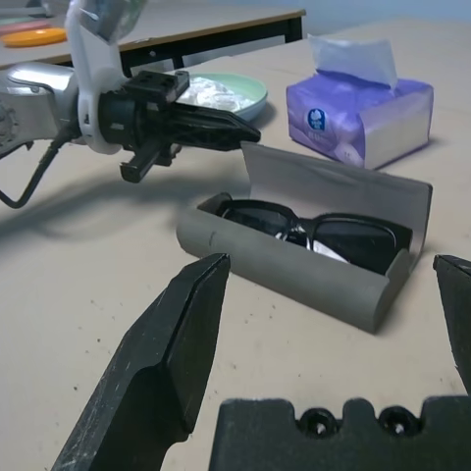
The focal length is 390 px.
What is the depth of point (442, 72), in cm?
63.8
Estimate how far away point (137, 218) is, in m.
0.32
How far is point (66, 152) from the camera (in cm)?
43.4
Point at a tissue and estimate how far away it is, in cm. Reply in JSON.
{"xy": [361, 117], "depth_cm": 33.4}
